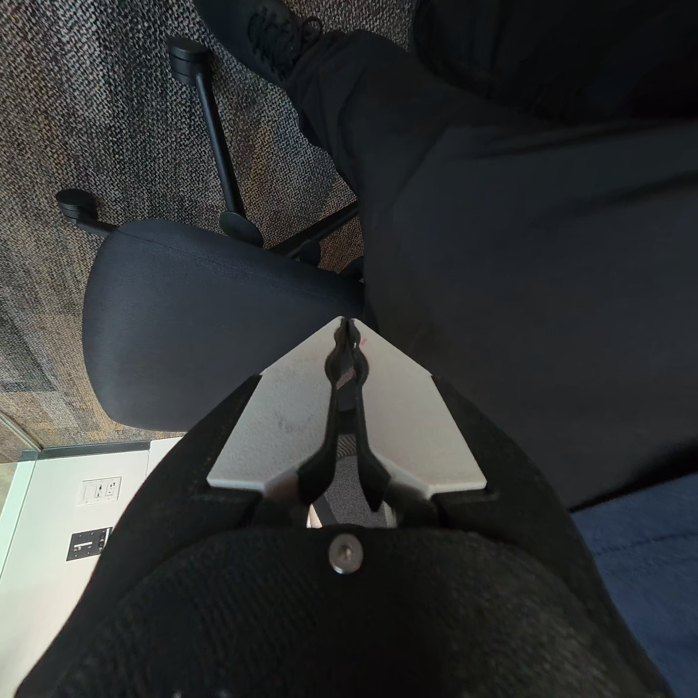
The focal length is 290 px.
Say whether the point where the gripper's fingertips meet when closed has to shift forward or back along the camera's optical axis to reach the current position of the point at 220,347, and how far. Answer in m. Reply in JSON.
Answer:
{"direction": "forward", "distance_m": 0.268}

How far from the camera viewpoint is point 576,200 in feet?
0.487

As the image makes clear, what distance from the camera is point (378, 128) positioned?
0.885 ft

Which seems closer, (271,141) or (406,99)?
(406,99)

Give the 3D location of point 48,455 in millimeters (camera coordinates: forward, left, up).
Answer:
(1644, 1687, -599)

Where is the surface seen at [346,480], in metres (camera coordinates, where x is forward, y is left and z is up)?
(0.642, 0.005, -0.287)

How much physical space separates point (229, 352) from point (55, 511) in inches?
75.86

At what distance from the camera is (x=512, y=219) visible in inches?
6.52

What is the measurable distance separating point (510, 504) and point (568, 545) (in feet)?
0.035

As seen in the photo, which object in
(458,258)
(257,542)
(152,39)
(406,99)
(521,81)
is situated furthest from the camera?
(152,39)

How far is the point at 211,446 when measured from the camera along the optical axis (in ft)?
0.238

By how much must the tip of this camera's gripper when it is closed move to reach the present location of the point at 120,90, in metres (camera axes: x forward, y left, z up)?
(0.371, 0.408, 0.447)

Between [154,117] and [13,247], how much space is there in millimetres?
494

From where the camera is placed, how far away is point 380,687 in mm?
37

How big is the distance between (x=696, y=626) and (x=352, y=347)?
197 mm

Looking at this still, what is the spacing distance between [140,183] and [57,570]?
73.32 inches

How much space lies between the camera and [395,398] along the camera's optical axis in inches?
3.41

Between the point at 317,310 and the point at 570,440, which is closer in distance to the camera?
the point at 570,440

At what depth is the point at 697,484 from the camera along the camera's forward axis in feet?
0.396

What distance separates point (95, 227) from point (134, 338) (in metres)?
0.398

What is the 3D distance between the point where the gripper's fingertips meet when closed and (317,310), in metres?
0.243

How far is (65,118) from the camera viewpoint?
536 mm

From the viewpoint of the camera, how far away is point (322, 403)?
8.5 centimetres

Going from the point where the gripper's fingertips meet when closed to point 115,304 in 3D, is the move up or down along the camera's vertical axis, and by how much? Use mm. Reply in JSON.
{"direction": "up", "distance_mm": 39}

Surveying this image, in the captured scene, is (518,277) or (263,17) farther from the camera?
(263,17)

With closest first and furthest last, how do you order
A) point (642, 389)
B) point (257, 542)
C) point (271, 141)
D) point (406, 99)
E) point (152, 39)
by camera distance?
point (257, 542), point (642, 389), point (406, 99), point (152, 39), point (271, 141)

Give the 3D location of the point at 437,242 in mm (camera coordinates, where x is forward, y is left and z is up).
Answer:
(192, -58, 70)
